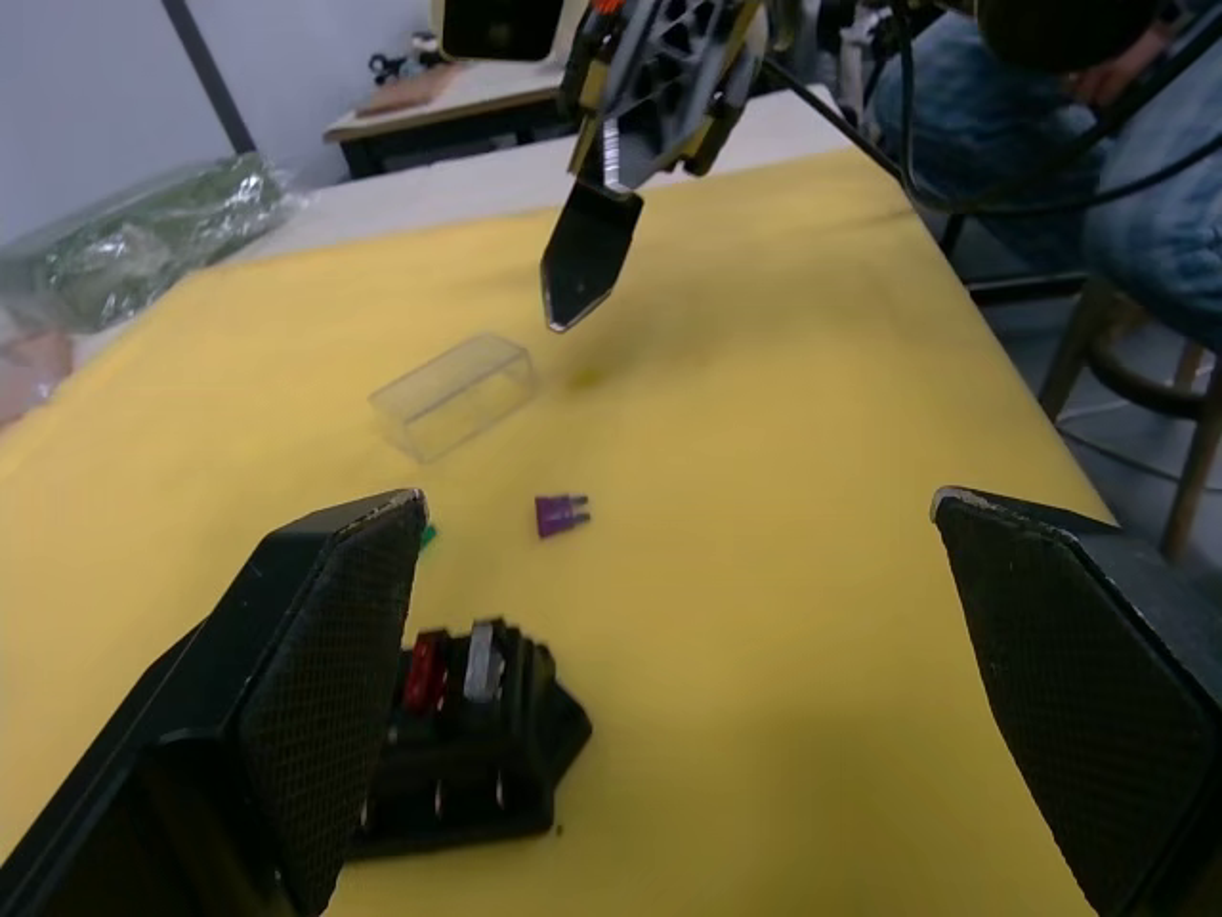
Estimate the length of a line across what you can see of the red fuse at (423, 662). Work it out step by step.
Physical span ≈ 1.8 cm
Opposite edges: (423, 635), (423, 713)
Span in the image = 713 - 635 = 78 px
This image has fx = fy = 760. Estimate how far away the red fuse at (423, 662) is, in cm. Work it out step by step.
Distance = focal length · physical span / span in the image = 760 · 1.8 / 78 = 17.5 cm
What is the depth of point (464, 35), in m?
0.226
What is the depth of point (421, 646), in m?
0.174
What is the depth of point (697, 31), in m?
0.214
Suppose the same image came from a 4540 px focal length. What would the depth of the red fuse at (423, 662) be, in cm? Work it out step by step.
Distance = focal length · physical span / span in the image = 4540 · 1.8 / 78 = 104.8 cm
